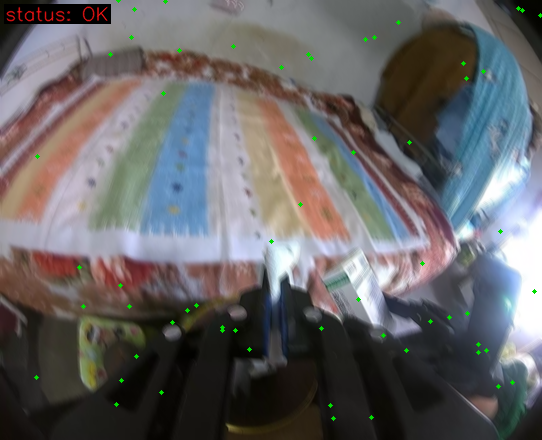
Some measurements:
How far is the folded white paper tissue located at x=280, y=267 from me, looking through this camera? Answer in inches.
4.5
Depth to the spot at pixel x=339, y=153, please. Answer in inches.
30.1
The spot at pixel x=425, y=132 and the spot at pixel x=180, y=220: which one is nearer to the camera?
spot at pixel x=180, y=220
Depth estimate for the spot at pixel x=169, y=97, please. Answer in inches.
23.3
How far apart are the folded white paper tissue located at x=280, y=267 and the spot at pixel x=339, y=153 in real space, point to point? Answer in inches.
30.0
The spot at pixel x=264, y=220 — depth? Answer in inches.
15.4
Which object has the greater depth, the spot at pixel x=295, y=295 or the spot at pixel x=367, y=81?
spot at pixel x=367, y=81
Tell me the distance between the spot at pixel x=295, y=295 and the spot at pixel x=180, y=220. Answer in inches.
11.3
